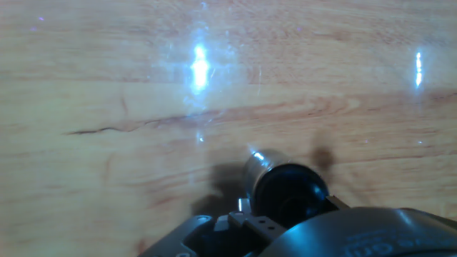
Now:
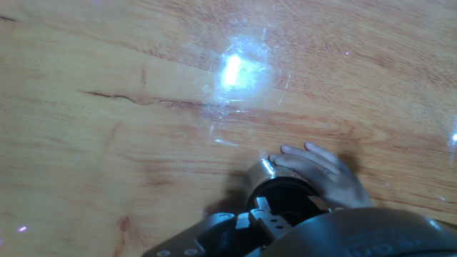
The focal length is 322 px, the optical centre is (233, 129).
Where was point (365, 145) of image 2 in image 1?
[342, 115]
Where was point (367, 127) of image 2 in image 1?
[340, 99]
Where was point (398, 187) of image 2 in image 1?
[381, 145]
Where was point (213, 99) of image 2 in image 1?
[195, 109]
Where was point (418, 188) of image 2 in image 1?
[398, 142]
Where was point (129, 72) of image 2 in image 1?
[108, 103]
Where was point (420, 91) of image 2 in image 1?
[379, 55]
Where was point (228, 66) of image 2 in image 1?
[199, 75]
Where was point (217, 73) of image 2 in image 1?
[193, 84]
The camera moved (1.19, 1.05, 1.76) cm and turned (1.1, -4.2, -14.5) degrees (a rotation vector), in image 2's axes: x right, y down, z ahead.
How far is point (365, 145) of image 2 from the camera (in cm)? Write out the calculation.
In image 1: (342, 115)
Lens distortion: small
Without the rotation = (342, 115) rotated by (-1.1, 4.2, 14.5) degrees = (368, 152)
Shift in y = 152 - 145 = 7 px, too small to triangulate
Depth ~ 36.2 cm
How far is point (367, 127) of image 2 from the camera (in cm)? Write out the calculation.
In image 1: (340, 99)
Lens distortion: small
Without the rotation = (340, 99) rotated by (-1.1, 4.2, 14.5) degrees = (370, 136)
Shift in y = 136 - 127 = 9 px, too small to triangulate
Depth ~ 36.1 cm
